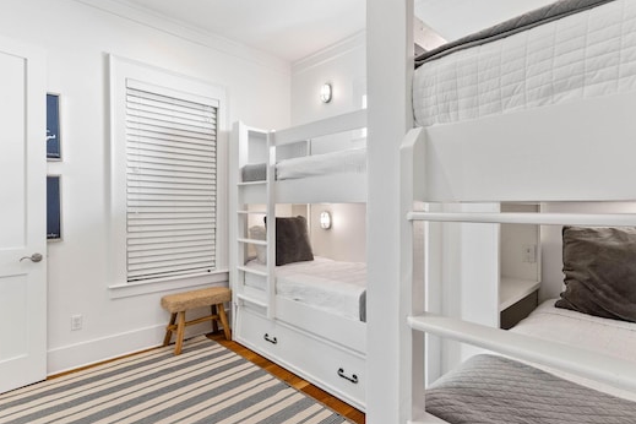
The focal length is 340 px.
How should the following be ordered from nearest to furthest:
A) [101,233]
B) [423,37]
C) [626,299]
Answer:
[423,37]
[626,299]
[101,233]

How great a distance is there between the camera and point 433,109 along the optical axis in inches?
32.9

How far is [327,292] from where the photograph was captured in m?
2.19

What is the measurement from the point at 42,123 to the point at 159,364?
181cm

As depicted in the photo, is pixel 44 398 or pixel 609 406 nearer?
pixel 609 406

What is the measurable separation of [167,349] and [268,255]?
44.2 inches

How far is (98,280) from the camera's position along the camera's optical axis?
97.7 inches

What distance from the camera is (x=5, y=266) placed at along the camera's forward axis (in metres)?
2.04

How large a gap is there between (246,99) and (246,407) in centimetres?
263

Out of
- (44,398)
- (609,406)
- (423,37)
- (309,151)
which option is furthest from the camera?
(309,151)

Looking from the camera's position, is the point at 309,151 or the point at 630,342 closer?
the point at 630,342

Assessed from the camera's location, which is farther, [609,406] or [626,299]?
[626,299]

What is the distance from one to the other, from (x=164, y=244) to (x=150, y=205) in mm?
344

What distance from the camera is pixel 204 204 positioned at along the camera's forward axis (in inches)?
120

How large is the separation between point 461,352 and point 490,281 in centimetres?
40

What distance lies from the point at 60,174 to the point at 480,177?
8.64ft

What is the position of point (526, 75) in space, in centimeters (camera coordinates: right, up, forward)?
(42, 28, 72)

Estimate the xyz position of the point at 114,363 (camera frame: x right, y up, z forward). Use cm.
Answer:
(-148, -109, 244)

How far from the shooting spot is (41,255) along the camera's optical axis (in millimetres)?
2157

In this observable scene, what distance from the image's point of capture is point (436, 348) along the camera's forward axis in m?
1.82

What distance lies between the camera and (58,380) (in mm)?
2183

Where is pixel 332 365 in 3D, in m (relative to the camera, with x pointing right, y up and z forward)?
(0.09, -0.95, 2.14)

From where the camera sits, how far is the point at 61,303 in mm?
2305
